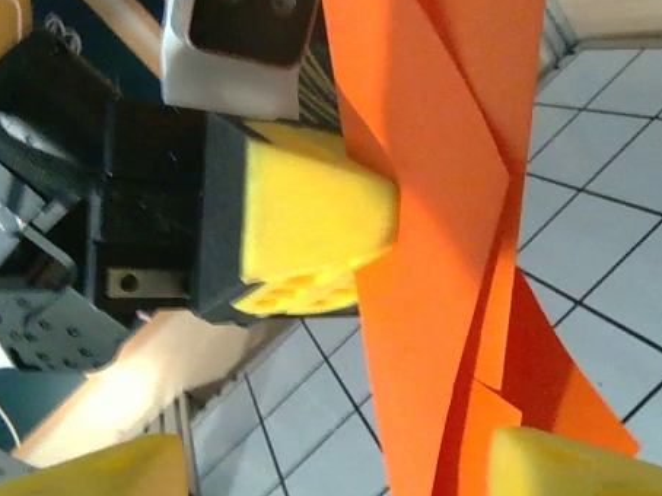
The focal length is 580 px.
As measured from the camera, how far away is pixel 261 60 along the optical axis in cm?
18.7

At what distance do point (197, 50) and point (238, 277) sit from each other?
8.2 centimetres

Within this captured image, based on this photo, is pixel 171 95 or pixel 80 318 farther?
pixel 80 318

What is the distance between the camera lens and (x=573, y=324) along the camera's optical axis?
17.80 inches

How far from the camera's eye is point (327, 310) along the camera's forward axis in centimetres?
17.5

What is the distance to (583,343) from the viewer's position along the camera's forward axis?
43.4 centimetres

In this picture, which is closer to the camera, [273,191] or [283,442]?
[273,191]

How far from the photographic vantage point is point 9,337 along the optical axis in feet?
0.93

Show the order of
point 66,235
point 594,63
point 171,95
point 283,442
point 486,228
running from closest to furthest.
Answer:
point 486,228, point 171,95, point 66,235, point 283,442, point 594,63

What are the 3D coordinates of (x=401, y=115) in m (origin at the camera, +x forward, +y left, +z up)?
(0.124, -0.015, 0.028)

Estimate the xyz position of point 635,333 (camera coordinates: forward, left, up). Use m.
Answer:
(0.414, -0.218, -0.061)

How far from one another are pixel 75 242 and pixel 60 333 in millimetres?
50

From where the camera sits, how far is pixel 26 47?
0.21 metres

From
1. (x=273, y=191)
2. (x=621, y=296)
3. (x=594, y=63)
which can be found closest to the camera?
(x=273, y=191)

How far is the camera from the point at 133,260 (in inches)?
6.96

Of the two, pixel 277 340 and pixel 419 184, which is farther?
pixel 277 340

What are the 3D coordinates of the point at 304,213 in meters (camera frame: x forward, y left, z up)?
(0.132, 0.006, 0.008)

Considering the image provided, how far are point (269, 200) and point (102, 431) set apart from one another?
77.4 cm

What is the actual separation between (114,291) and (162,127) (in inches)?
2.06

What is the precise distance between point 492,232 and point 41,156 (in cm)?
18.9

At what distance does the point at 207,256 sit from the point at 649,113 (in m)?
0.55

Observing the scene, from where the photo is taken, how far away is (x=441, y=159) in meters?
0.12

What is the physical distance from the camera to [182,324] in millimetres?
786
